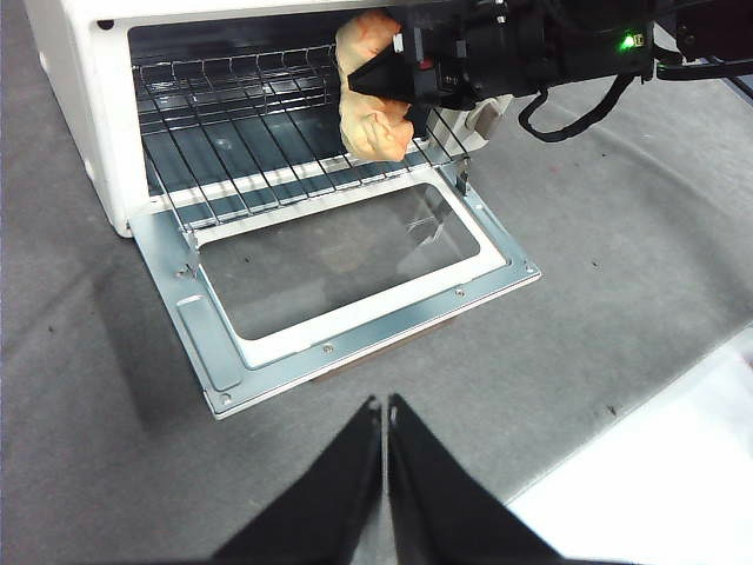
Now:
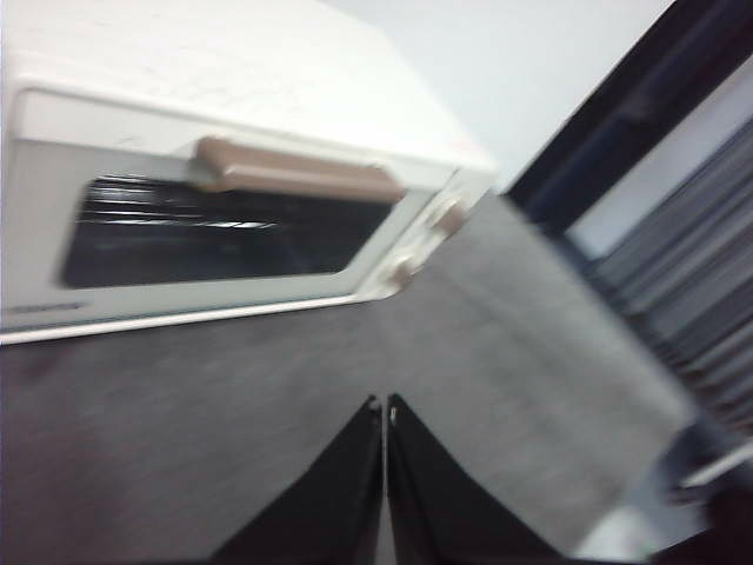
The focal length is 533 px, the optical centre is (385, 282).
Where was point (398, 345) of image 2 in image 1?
[501, 191]
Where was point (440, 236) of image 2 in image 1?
hidden
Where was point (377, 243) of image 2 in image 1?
hidden
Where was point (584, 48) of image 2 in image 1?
out of view
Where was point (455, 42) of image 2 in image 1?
out of view
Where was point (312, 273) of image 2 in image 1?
hidden
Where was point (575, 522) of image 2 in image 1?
[704, 339]
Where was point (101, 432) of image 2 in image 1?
[242, 289]
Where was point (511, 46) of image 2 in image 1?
out of view
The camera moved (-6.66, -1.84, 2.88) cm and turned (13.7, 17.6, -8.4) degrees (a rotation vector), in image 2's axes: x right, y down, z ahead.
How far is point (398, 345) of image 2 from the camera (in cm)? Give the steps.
In image 1: (501, 191)
Lens distortion: small
Corrected for the turn = (501, 191) rotated by (-13.7, -17.6, 8.4) degrees = (337, 326)
Disparity in x = 337 − 398 = -61 px
Pixels from centre = 337 − 385 = -48 px
Depth = (focal length × move right − pixels from centre × move ahead) / disparity = (533 × (-6.66) − (-48) × 2.88) / (-61) = (-3549.78 − (-138.24)) / (-61) = -3411.54 / (-61) = 55.9 cm
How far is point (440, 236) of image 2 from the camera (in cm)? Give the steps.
In image 1: hidden, so can't triangulate
Estimated depth ≈ 48.9 cm
